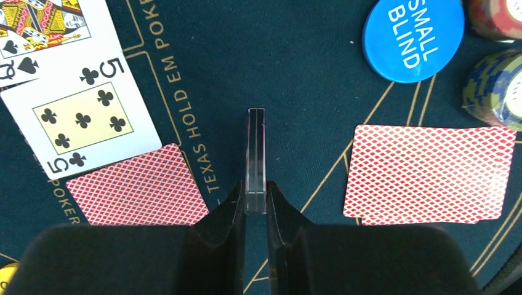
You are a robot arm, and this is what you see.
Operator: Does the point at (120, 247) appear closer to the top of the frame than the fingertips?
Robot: no
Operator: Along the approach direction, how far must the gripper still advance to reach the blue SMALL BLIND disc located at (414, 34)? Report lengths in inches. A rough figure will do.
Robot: approximately 2in
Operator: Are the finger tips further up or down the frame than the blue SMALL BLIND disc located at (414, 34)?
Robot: down
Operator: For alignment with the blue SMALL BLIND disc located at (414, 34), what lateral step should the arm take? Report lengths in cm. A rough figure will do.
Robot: right by 8cm
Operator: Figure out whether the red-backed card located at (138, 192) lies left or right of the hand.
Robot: left
